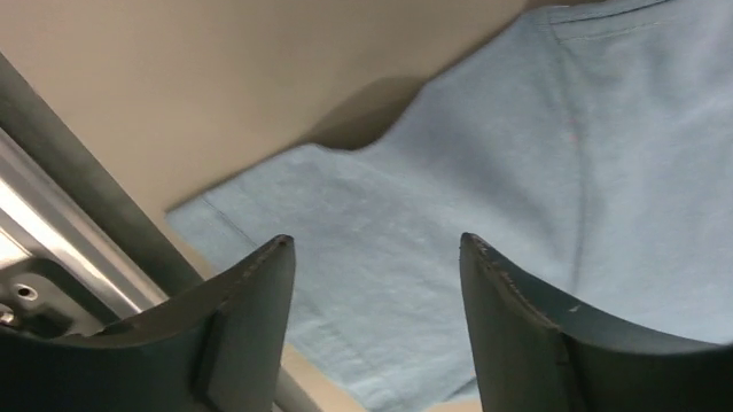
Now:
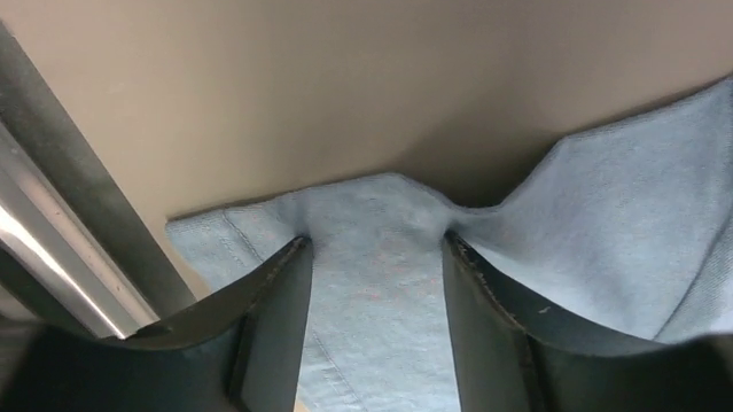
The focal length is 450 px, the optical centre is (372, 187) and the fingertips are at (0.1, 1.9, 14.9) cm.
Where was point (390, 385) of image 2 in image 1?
[380, 333]
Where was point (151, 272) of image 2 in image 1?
[157, 257]
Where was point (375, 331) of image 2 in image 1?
[348, 279]
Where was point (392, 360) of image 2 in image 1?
[373, 307]
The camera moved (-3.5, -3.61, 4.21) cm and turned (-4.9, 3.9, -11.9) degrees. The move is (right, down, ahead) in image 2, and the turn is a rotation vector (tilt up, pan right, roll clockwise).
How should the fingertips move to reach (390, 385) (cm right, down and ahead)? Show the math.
In image 1: (380, 333)
Lens distortion: small
Without the rotation = (380, 333) rotated by (4.9, -3.9, 11.9) degrees = (324, 288)
Parallax in y = 288 − 385 = -97 px
Pixels from centre = 288 − 187 = 101 px
Depth = (focal length × move down − pixels from centre × move ahead) ÷ parallax = (450 × (-3.61) − 101 × 4.21) ÷ (-97) = (-1624.5 − 425.21) ÷ (-97) = -2049.71 ÷ (-97) = 21.1 cm
Right of the camera = (x − centre x) × depth ÷ focal length = (390 − 372) × 21.1 ÷ 450 = 0.8 cm
Down from the camera = (y − centre y) × depth ÷ focal length = (385 − 187) × 21.1 ÷ 450 = 9.3 cm
From the fingertips = (right, down, depth) − fingertips = (0.8, 9.3, 21.1) − (0.1, 1.9, 14.9) = (0.7, 7.4, 6.2) cm
Would the fingertips close on that exact spot? no
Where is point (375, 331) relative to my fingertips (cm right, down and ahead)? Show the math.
In image 1: (348, 279)
Lens distortion: small
Without the rotation = (348, 279) rotated by (4.9, -3.9, 11.9) degrees = (303, 230)
Parallax in y = 230 − 331 = -101 px
Pixels from centre = 230 − 187 = 43 px
Depth = (focal length × move down − pixels from centre × move ahead) ÷ parallax = (450 × (-3.61) − 43 × 4.21) ÷ (-101) = (-1624.5 − 181.03) ÷ (-101) = -1805.53 ÷ (-101) = 17.9 cm
Right of the camera = (x − centre x) × depth ÷ focal length = (375 − 372) × 17.9 ÷ 450 = 0.1 cm
Down from the camera = (y − centre y) × depth ÷ focal length = (331 − 187) × 17.9 ÷ 450 = 5.7 cm
From the fingertips = (right, down, depth) − fingertips = (0.1, 5.7, 17.9) − (0.1, 1.9, 14.9) = (0.0, 3.8, 3.0) cm
Would the fingertips close on that exact spot? no
